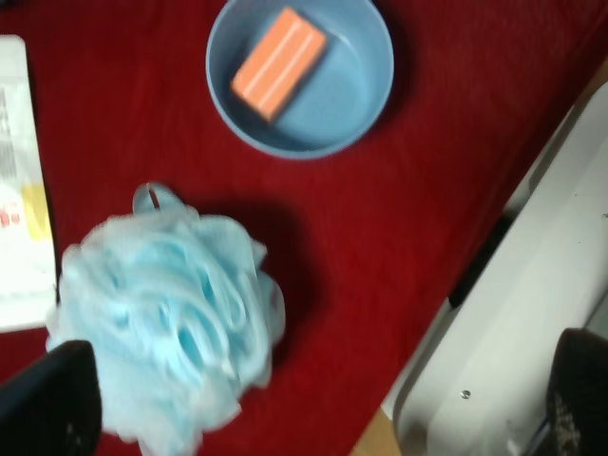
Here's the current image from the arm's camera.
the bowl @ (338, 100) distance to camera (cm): 40
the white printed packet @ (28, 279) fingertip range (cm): 34
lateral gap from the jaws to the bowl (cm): 2 to the right
